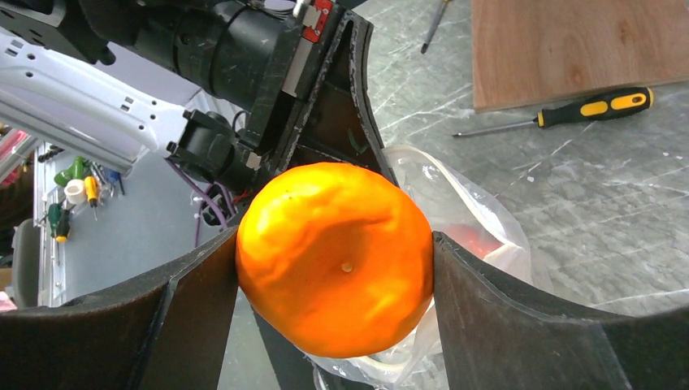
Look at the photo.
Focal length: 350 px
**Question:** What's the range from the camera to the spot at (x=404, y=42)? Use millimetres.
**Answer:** The spot at (x=404, y=42) sits about 551 mm away.

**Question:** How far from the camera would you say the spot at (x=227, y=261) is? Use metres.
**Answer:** It's 0.124 m away.

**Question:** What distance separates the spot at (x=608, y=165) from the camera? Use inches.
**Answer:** The camera is 14.2 in from the spot at (x=608, y=165).

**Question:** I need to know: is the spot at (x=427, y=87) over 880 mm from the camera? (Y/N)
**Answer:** N

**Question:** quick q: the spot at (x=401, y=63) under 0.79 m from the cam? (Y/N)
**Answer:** Y

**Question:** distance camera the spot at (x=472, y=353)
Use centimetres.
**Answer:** 9.6 cm, roughly.

